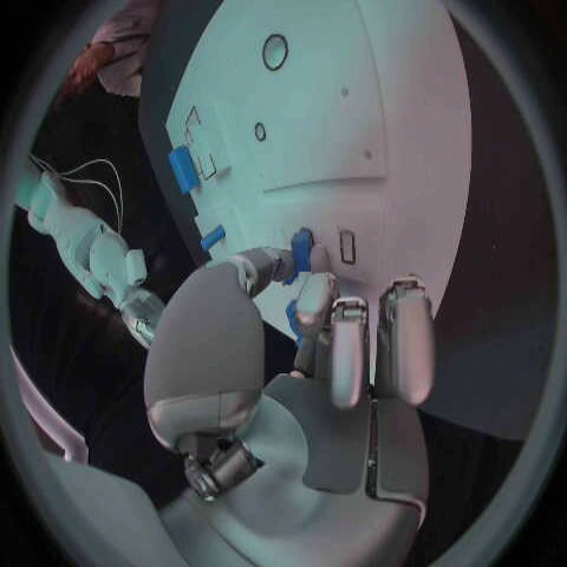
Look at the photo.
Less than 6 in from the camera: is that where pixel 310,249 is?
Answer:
yes
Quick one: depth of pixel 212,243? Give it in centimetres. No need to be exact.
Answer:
21 cm
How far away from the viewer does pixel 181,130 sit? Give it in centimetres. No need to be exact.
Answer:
17 cm
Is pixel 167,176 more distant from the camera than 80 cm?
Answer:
no
